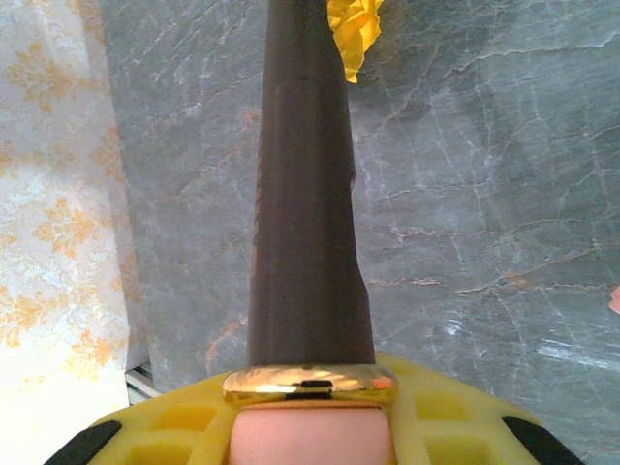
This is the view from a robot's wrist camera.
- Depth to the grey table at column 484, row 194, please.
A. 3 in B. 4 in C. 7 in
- C
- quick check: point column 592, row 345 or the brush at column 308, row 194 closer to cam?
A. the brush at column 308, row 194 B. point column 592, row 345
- A
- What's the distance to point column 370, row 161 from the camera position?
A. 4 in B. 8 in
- B
